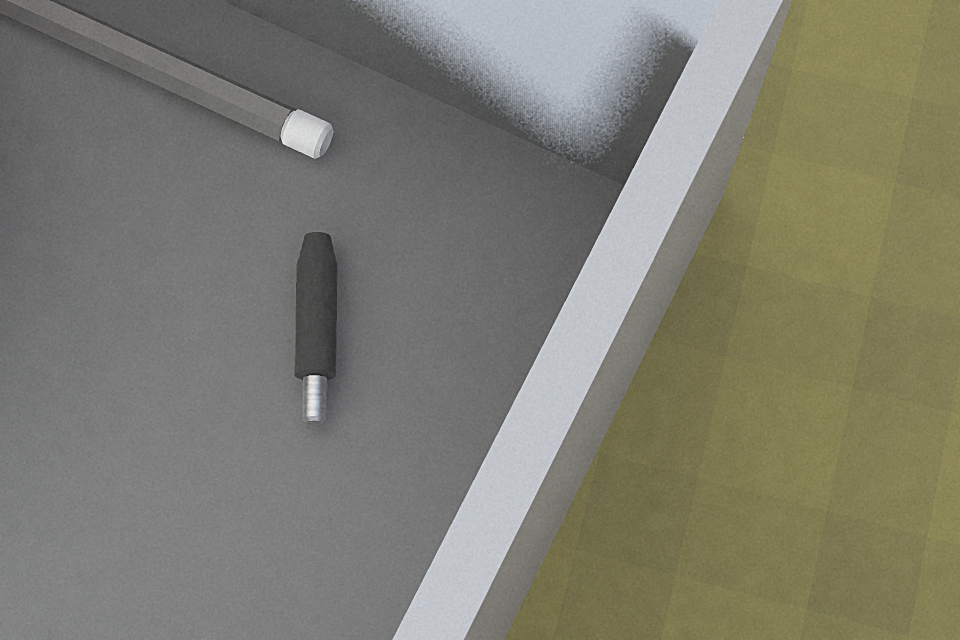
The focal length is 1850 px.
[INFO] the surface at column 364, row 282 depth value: 42.6 cm.
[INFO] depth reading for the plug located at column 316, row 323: 41.3 cm.
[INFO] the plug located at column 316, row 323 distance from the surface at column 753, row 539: 10.8 cm.
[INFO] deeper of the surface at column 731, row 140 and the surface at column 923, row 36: The surface at column 923, row 36.
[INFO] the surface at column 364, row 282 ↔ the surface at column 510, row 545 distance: 14.7 cm.
